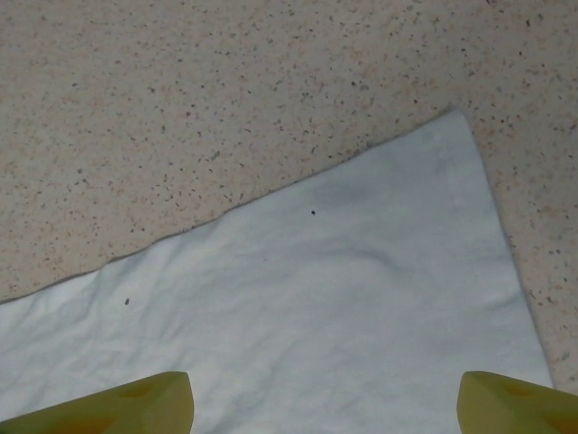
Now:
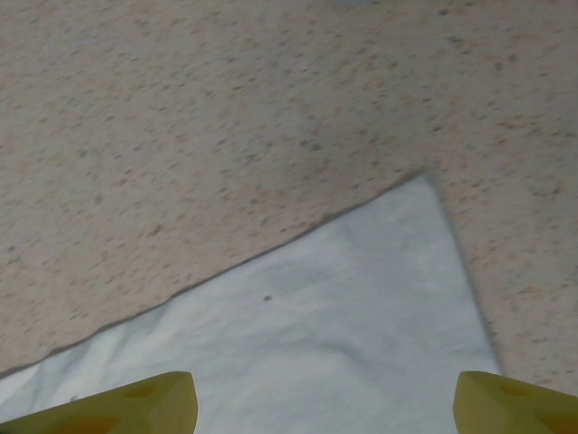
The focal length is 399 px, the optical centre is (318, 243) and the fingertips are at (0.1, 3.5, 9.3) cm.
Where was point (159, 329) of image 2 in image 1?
[213, 239]
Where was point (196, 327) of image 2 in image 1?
[246, 238]
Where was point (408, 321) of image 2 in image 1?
[439, 233]
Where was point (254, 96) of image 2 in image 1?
[311, 44]
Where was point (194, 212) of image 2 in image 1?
[250, 141]
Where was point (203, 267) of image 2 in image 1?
[256, 187]
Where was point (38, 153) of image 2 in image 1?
[110, 90]
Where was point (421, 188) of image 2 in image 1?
[455, 120]
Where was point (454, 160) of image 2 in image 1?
[485, 99]
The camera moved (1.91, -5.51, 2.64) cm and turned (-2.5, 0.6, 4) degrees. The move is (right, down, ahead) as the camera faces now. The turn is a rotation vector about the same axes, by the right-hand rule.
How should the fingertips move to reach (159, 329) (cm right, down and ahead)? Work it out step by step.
Match in image 1: (213, 239)
Lens distortion: small
Corrected for the turn = (213, 239) rotated by (2.5, -0.6, -4) degrees = (208, 229)
Parallax in y = 229 − 329 = -100 px
Pixels from centre = 229 − 243 = -14 px
Depth = (focal length × move down − pixels from centre × move ahead) ÷ parallax = (399 × (-5.51) − (-14) × 2.64) ÷ (-100) = (-2198.49 − (-36.96)) ÷ (-100) = -2161.53 ÷ (-100) = 21.6 cm
Right of the camera = (x − centre x) × depth ÷ focal length = (159 − 318) × 21.6 ÷ 399 = -8.6 cm
Down from the camera = (y − centre y) × depth ÷ focal length = (329 − 243) × 21.6 ÷ 399 = 4.7 cm
Offset = (right, down, depth) − fingertips = (-8.6, 4.7, 21.6) − (0.1, 3.5, 9.3) = (-8.7, 1.2, 12.3) cm
Would closing now pinch that exact spot? no
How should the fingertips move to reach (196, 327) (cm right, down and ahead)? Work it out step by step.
Match in image 1: (246, 238)
Lens distortion: small
Corrected for the turn = (246, 238) rotated by (2.5, -0.6, -4) degrees = (241, 226)
Parallax in y = 226 − 327 = -101 px
Pixels from centre = 226 − 243 = -17 px
Depth = (focal length × move down − pixels from centre × move ahead) ÷ parallax = (399 × (-5.51) − (-17) × 2.64) ÷ (-101) = (-2198.49 − (-44.88)) ÷ (-101) = -2153.61 ÷ (-101) = 21.3 cm
Right of the camera = (x − centre x) × depth ÷ focal length = (196 − 318) × 21.3 ÷ 399 = -6.5 cm
Down from the camera = (y − centre y) × depth ÷ focal length = (327 − 243) × 21.3 ÷ 399 = 4.5 cm
Offset = (right, down, depth) − fingertips = (-6.5, 4.5, 21.3) − (0.1, 3.5, 9.3) = (-6.6, 1.0, 12.0) cm
Would closing now pinch that exact spot? no
